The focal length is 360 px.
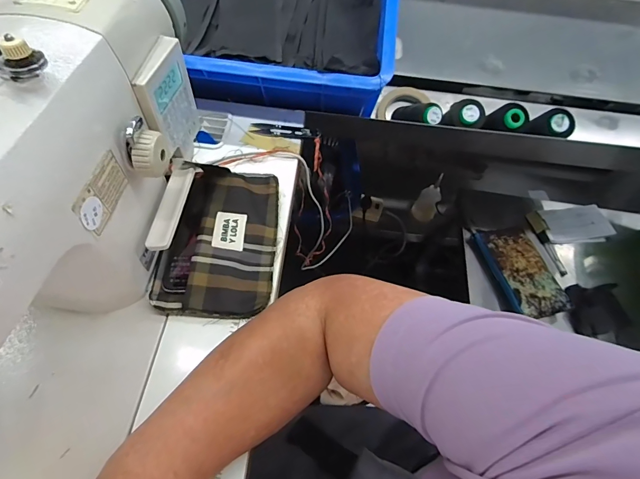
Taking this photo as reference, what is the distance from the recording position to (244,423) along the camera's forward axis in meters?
0.287

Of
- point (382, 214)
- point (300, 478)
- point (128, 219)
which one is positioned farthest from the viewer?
point (382, 214)

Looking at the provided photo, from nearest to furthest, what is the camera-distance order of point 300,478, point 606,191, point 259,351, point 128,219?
point 259,351 < point 128,219 < point 300,478 < point 606,191

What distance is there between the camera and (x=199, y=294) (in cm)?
38.1

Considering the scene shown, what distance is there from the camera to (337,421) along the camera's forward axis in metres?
0.470

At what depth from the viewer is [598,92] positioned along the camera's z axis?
2.350ft

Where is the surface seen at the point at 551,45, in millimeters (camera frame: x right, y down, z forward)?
(438, -368, 684)

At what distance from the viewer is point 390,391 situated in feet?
0.866

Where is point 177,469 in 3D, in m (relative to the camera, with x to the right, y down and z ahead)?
(-0.106, 0.170, 0.267)

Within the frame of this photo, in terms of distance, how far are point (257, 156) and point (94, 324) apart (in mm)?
282

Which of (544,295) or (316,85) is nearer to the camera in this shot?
(316,85)

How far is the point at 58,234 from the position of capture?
246mm

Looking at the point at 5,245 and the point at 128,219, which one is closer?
the point at 5,245

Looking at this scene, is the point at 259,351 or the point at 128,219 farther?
the point at 128,219

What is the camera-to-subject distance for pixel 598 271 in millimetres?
831

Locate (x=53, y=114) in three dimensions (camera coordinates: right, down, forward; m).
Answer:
(-0.176, -0.082, 0.238)

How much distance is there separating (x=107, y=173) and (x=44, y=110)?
0.066 metres

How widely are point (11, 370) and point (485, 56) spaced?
848 millimetres

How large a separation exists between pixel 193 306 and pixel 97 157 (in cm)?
16.9

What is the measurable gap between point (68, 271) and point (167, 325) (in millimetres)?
109

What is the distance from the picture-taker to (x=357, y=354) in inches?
11.10

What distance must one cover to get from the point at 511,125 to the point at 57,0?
23.20 inches

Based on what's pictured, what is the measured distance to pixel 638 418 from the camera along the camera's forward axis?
158 mm
